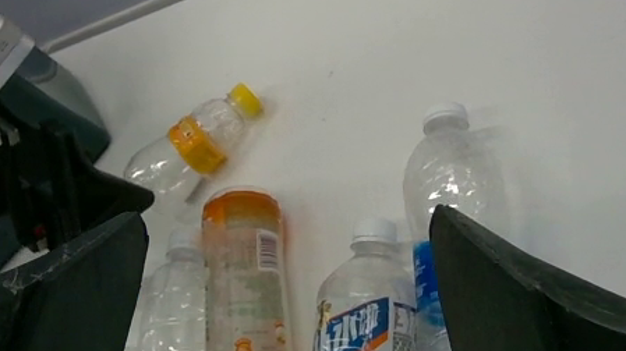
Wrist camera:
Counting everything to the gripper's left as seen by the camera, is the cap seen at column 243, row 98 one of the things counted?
yes
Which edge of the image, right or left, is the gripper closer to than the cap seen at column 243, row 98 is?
right
